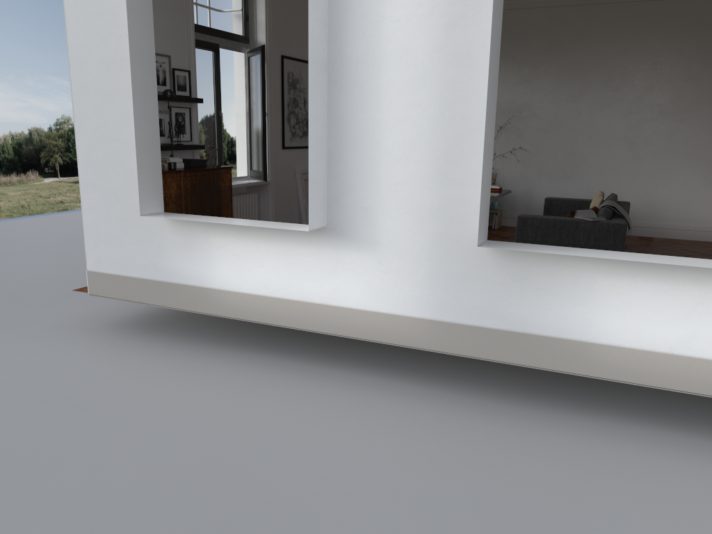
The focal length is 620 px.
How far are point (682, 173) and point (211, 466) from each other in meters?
9.03

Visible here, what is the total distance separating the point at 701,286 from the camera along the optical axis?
388cm

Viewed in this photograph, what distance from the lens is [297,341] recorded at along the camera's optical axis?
604cm

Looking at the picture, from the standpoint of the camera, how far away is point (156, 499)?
3439 millimetres

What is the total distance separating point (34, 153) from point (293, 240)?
6123mm

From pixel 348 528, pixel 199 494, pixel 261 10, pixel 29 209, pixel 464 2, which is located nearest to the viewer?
pixel 348 528

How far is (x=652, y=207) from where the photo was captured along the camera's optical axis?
33.1ft

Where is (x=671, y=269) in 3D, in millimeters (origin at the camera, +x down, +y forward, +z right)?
(-70, 3933, 2012)

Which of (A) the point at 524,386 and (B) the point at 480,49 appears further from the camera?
(A) the point at 524,386

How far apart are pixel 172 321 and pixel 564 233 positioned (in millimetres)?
4631

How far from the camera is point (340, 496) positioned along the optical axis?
11.5ft

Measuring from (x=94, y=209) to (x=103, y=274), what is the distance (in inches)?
25.0

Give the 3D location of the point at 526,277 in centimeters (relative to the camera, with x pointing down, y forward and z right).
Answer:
(-2, 432, 119)

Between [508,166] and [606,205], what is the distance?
3467 millimetres

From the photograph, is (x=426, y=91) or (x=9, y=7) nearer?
(x=426, y=91)

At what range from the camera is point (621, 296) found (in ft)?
13.4

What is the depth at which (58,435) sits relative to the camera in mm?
4131

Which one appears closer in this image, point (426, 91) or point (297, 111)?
point (426, 91)

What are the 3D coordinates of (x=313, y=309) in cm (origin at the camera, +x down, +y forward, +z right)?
(24, 509, -35)

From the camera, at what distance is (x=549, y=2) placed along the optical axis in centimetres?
1008

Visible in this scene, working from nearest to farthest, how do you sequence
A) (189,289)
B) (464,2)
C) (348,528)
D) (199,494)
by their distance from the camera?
(348,528) < (199,494) < (464,2) < (189,289)

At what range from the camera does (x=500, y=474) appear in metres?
3.75

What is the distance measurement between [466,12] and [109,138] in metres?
3.38
